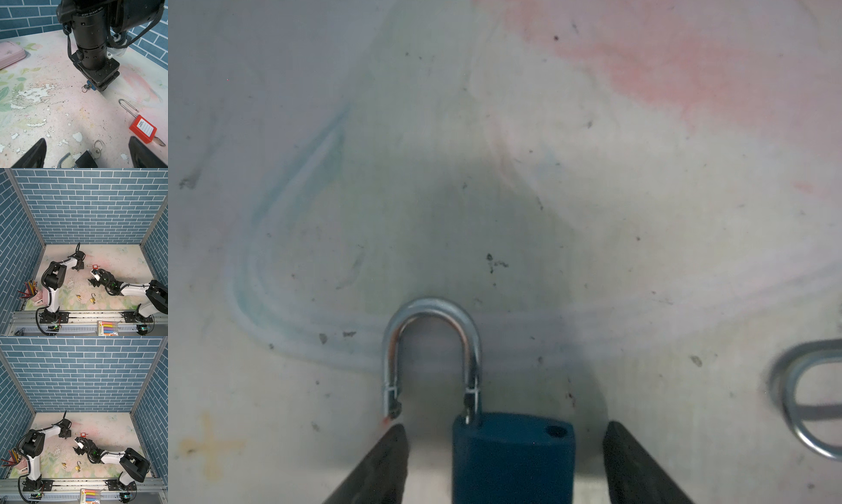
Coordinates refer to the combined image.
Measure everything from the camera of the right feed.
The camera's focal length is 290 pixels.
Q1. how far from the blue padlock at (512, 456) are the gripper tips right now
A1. 9 millimeters

